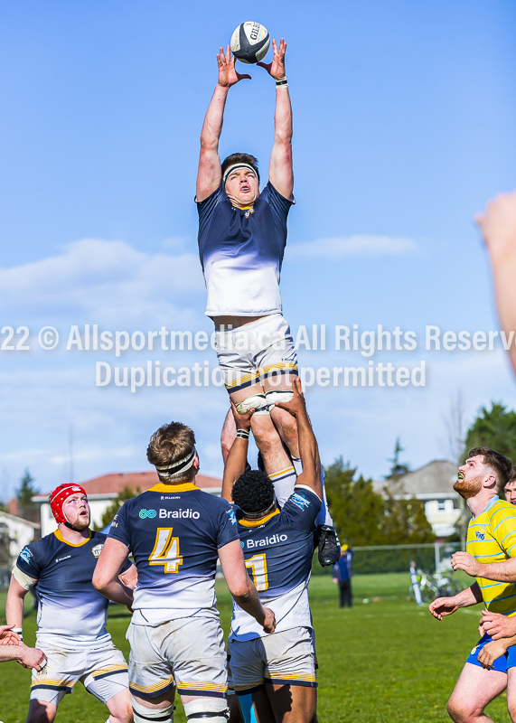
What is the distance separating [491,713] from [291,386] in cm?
728

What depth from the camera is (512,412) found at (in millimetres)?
78750

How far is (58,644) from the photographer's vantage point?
8203 mm

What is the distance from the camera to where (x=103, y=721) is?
1278 cm

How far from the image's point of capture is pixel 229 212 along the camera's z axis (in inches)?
300

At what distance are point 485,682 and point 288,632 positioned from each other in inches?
65.5

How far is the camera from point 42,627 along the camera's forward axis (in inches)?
328

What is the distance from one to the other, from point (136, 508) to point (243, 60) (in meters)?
3.97

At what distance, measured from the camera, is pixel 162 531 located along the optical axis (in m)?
5.66

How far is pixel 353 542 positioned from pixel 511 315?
5882 cm

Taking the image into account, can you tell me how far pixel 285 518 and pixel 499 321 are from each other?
187 inches

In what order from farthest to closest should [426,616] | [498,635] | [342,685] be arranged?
[426,616], [342,685], [498,635]

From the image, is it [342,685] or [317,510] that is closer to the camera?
[317,510]

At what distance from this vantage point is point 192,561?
5664 mm

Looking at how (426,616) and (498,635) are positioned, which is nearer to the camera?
(498,635)

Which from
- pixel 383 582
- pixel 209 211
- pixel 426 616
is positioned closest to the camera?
pixel 209 211

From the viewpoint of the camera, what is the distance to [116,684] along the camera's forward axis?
8.09 meters

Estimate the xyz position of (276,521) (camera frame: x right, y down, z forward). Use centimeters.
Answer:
(14, 127, 684)

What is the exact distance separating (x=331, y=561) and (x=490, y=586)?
133cm

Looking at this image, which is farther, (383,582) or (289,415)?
(383,582)

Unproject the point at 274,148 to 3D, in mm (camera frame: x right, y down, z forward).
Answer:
(145, -1898, 7641)

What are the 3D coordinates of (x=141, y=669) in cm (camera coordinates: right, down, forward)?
(-77, 204, 569)

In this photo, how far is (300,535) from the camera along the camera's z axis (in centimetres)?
682
